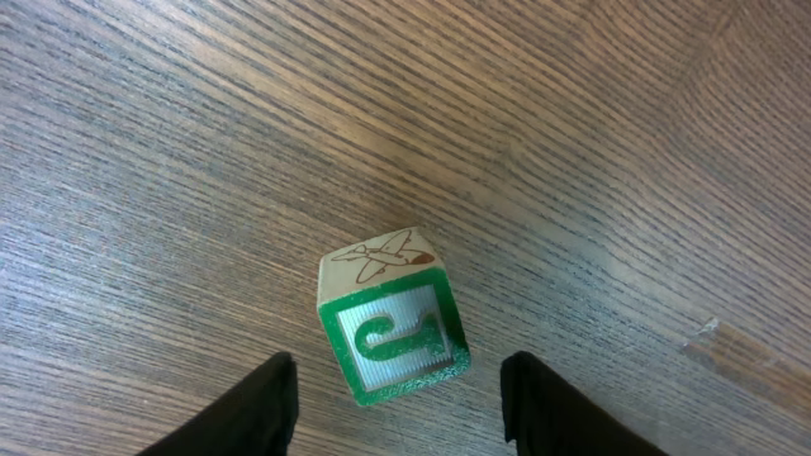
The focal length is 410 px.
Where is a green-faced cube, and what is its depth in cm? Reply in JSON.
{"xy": [387, 304], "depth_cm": 9.0}
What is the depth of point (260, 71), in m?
0.101
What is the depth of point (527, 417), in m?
0.084
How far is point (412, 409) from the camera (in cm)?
13.7
